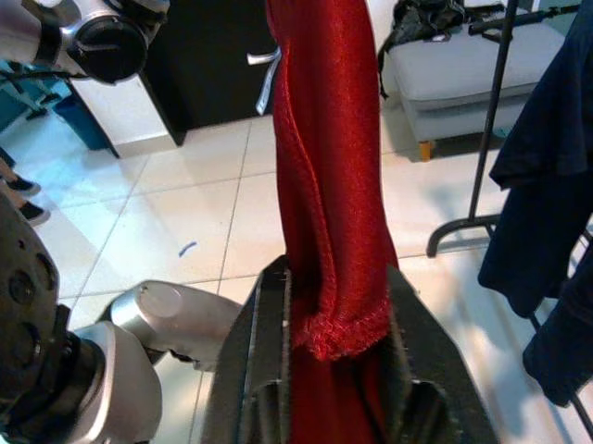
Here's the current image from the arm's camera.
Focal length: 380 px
- Give the depth of the surface at <426, 15> relative to the camera. Reply in plain English.
- Estimated at 126.8 centimetres.
- Depth to the surface at <397, 321>, please. Reply in plain English.
- Looks like 6.9 centimetres.
- Tell me how far into the scene the surface at <359, 182> sits, measured from the camera. Reply in plain English.
- Approximately 6.7 centimetres.
- How far is the surface at <506, 385> from me, looking through this camera? Reply in plain English.
- Maybe 85.9 centimetres.
- How far is the surface at <66, 54> to the surface at <359, 182>? Reply in plain English.
- Best guess: 37.2 centimetres.
